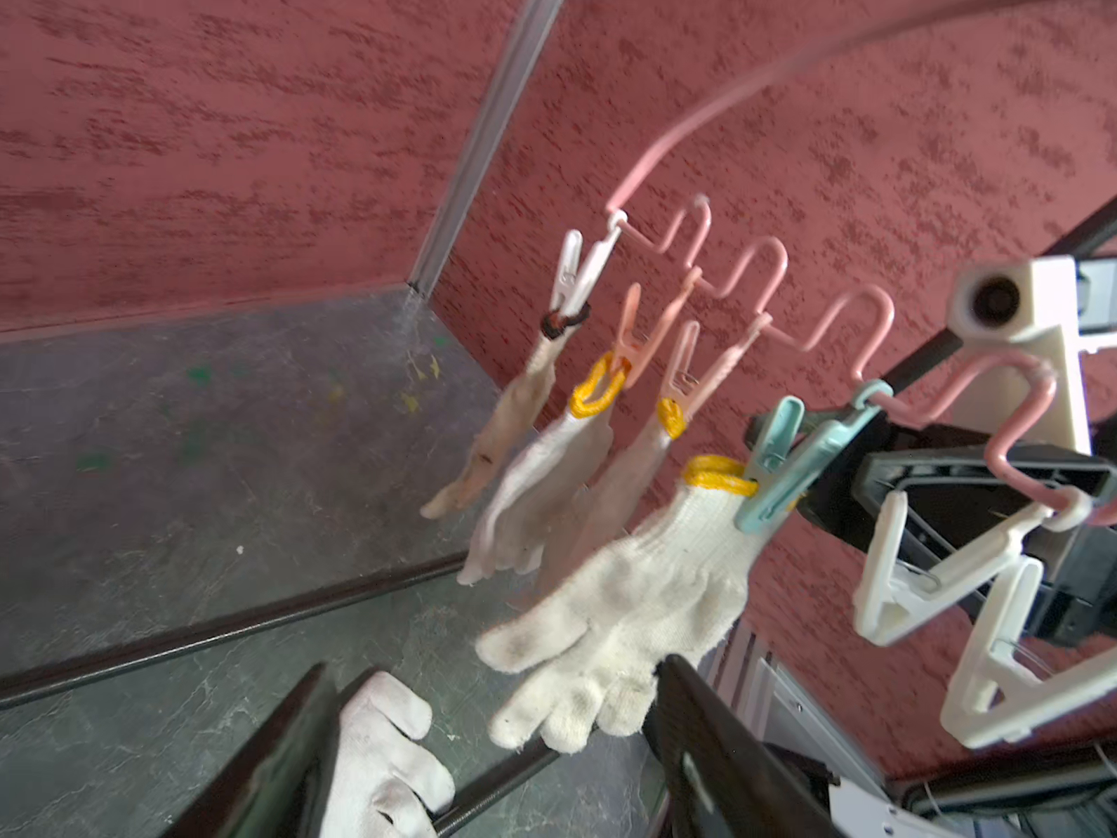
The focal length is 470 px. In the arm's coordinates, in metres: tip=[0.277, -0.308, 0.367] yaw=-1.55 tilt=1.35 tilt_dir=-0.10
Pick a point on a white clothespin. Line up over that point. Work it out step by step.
White clothespin: pixel (899, 599)
Spot straight below the gripper: below the image
Error right in the image ~ 0.158 m
Error up in the image ~ 0.049 m
Image right, in the arm's axes = (cos(yaw), sin(yaw)) = (cos(-1.55), sin(-1.55)) = (0.021, -1.000)
Image up, in the arm's axes = (-sin(yaw), cos(yaw)) = (1.000, 0.021)
Move = error right * image right + error up * image up = 0.158 * (0.021, -1.000) + 0.049 * (1.000, 0.021) = (0.052, -0.157) m
Goal = tip + move = (0.277, -0.308) + (0.052, -0.157) = (0.329, -0.465) m
Distance to move = sqrt(0.052**2 + (-0.157)**2) = 0.165 m
Lined up before moving (within 0.02 m)? 0.165 >= 0.02, so no
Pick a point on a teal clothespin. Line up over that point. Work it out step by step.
Teal clothespin: pixel (809, 459)
Spot straight below the gripper: below the image
Error right in the image ~ 0.156 m
Error up in the image ~ 0.115 m
Image right, in the arm's axes = (cos(yaw), sin(yaw)) = (cos(-1.55), sin(-1.55)) = (0.021, -1.000)
Image up, in the arm's axes = (-sin(yaw), cos(yaw)) = (1.000, 0.021)
Move = error right * image right + error up * image up = 0.156 * (0.021, -1.000) + 0.115 * (1.000, 0.021) = (0.118, -0.154) m
Goal = tip + move = (0.277, -0.308) + (0.118, -0.154) = (0.395, -0.462) m
Distance to move = sqrt(0.118**2 + (-0.154)**2) = 0.194 m
Lined up before moving (within 0.02 m)? 0.194 >= 0.02, so no
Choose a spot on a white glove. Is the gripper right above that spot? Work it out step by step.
White glove: pixel (388, 769)
Spot straight below the gripper: below the image
Error right in the image ~ 0.081 m
Error up in the image ~ 0.065 m
Image right, in the arm's axes = (cos(yaw), sin(yaw)) = (cos(-1.55), sin(-1.55)) = (0.021, -1.000)
Image up, in the arm's axes = (-sin(yaw), cos(yaw)) = (1.000, 0.021)
Move = error right * image right + error up * image up = 0.081 * (0.021, -1.000) + 0.065 * (1.000, 0.021) = (0.067, -0.080) m
Goal = tip + move = (0.277, -0.308) + (0.067, -0.080) = (0.344, -0.388) m
Distance to move = sqrt(0.067**2 + (-0.080)**2) = 0.104 m
Lined up (within 0.02 m)? 0.104 >= 0.02, so no
